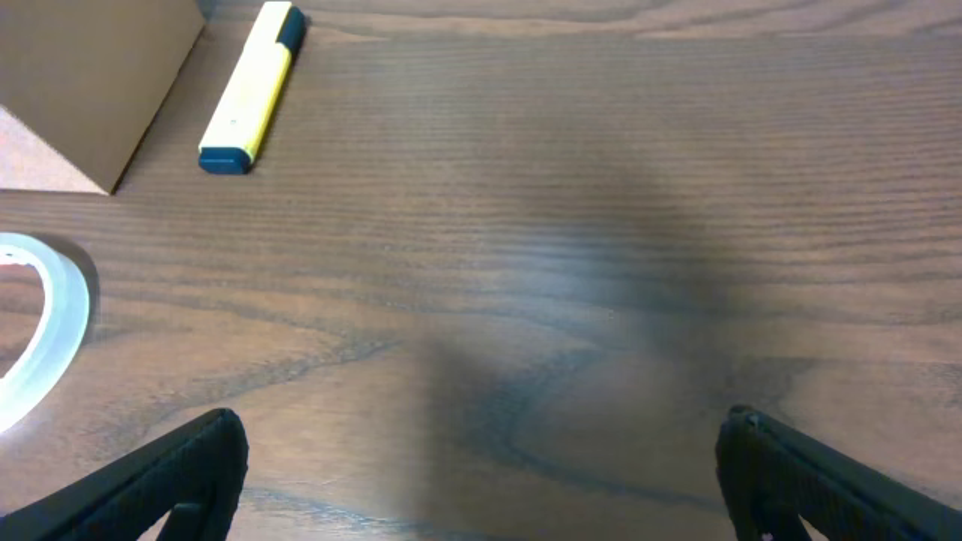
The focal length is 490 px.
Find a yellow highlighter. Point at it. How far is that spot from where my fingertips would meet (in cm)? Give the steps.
Where the fingertips would meet: pixel (475, 447), depth ~ 9.5 cm
Yellow highlighter: pixel (253, 87), depth ~ 25.2 cm
Forward = object depth - fingertip depth = 25.2 - 9.5 = 15.7 cm
Right of the fingertips ~ -11.6 cm
Down from the fingertips ~ -12.9 cm
Distance = sqrt(forward**2 + right**2 + down**2) = sqrt(15.7**2 + (-11.6)**2 + (-12.9)**2) = 23.4 cm
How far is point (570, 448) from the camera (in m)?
0.17
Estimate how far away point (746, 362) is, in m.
0.18
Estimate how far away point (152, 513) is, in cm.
7.0
